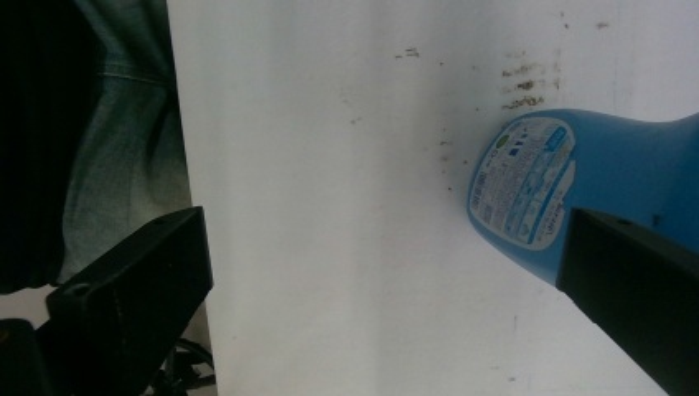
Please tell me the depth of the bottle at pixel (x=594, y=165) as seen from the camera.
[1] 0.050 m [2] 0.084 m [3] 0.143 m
[3] 0.143 m
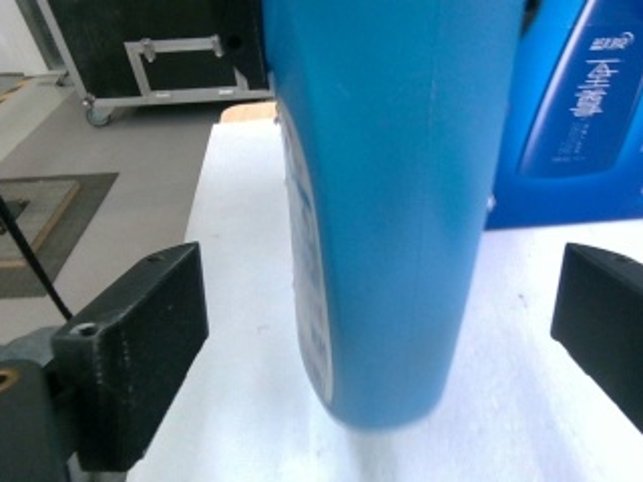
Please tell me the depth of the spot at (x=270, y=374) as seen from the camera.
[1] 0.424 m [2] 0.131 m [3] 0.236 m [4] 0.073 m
[3] 0.236 m
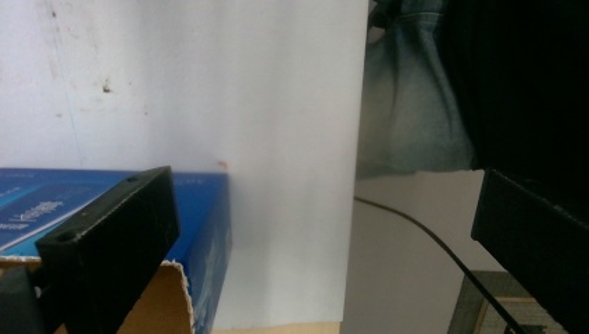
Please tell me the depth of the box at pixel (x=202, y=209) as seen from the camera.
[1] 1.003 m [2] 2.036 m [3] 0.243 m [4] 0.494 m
[3] 0.243 m
